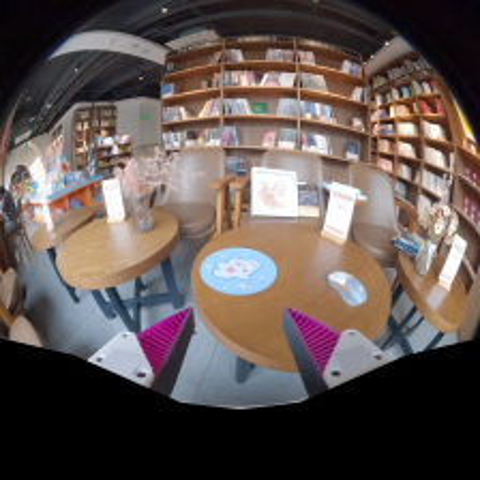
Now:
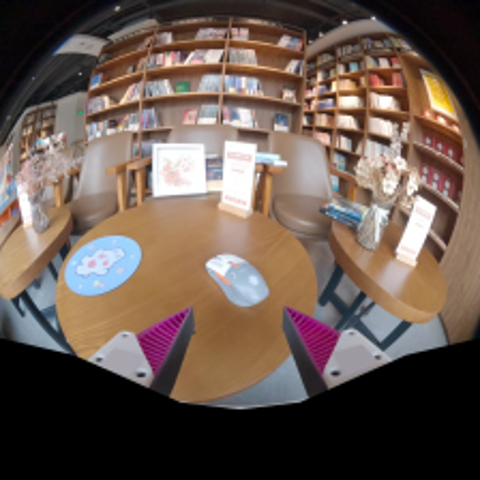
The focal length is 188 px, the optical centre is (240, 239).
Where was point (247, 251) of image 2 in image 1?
[350, 270]
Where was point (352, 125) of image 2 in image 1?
[411, 153]
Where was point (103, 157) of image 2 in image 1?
[195, 169]
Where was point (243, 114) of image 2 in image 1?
[319, 140]
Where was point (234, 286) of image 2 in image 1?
[350, 291]
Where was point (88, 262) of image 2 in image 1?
[226, 268]
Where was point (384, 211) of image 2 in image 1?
[434, 246]
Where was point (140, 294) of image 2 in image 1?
[284, 295]
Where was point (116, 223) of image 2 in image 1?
[239, 237]
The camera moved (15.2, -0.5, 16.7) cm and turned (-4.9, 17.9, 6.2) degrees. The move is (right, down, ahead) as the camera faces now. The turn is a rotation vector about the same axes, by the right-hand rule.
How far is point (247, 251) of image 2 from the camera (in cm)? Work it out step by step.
In image 1: (350, 270)
Lens distortion: too large to triangulate
Depth by eye ~ 41.8 cm
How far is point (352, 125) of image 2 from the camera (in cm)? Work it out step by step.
In image 1: (411, 153)
Lens distortion: too large to triangulate
Depth by eye ~ 191.4 cm
